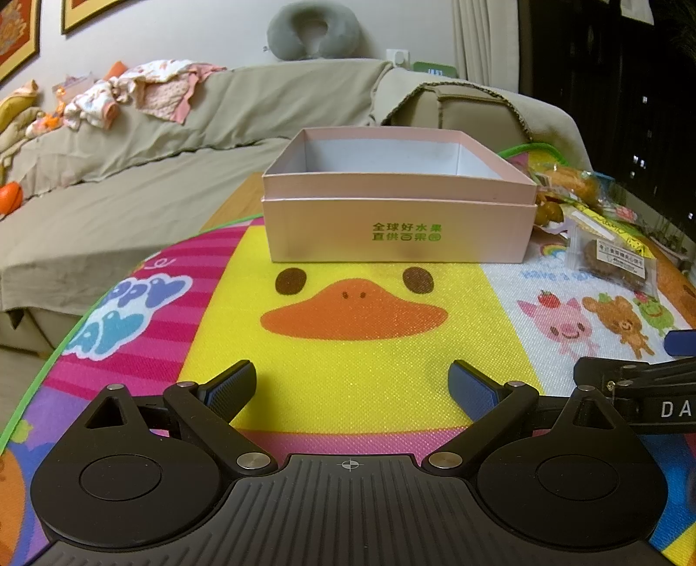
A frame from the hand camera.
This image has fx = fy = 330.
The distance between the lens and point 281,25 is 83.6 cm.
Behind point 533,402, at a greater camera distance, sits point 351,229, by 13.7 cm.
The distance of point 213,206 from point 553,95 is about 89.6 cm.
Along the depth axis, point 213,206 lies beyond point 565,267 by 31.7 cm.
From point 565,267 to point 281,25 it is 115.3 cm.
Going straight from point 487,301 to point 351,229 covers 10.4 cm.
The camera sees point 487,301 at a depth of 20.0 cm.
